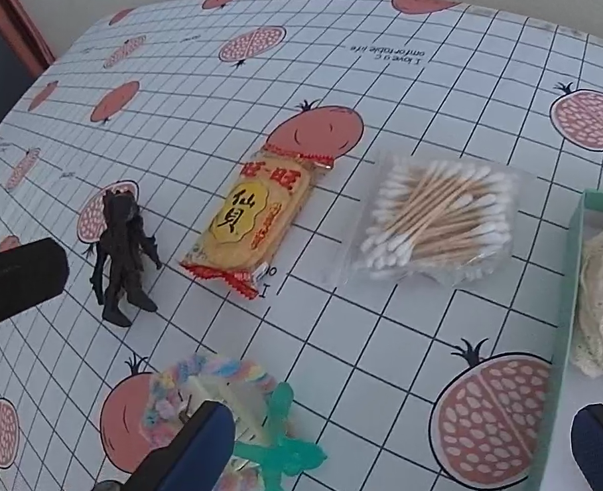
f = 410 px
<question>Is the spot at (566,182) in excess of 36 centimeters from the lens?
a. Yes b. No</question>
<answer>b</answer>
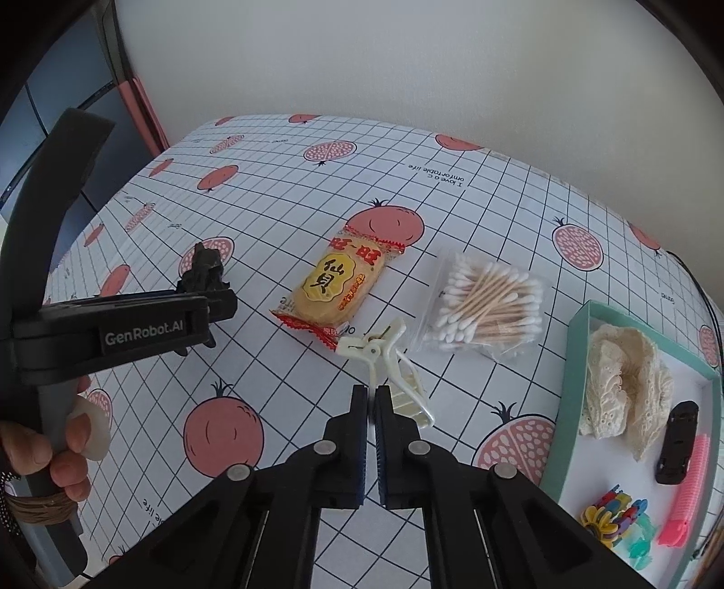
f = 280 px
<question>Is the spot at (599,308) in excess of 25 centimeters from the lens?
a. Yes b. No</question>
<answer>b</answer>
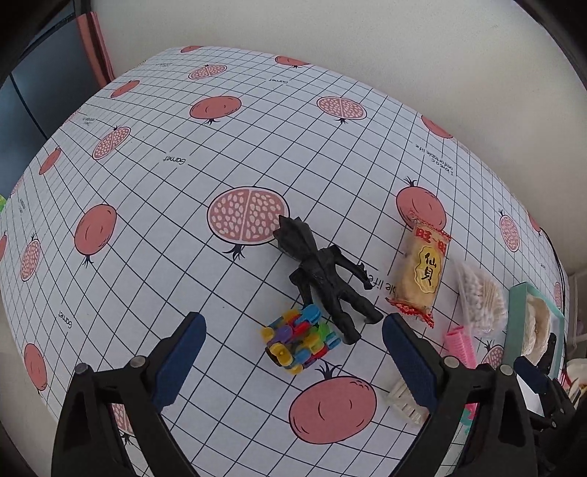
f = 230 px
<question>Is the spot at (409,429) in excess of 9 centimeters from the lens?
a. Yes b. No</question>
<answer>a</answer>
